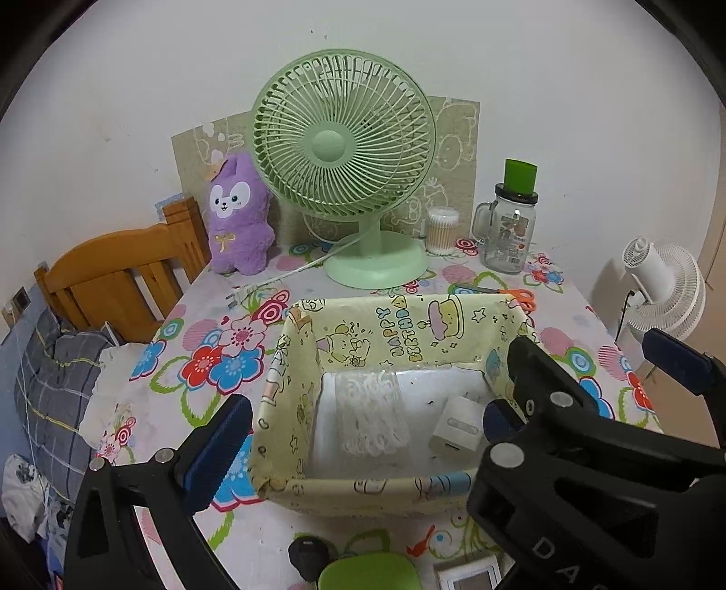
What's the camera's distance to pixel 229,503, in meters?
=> Pixel 229,503 sits about 0.184 meters away.
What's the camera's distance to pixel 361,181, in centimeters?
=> Around 27.8 centimeters.
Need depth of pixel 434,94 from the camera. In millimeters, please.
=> The depth is 360 millimeters.
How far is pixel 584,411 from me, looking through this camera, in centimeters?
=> Roughly 5.7 centimeters from the viewpoint.
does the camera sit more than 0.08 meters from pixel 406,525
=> Yep.
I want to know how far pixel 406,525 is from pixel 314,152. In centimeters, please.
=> approx 35.4 centimeters
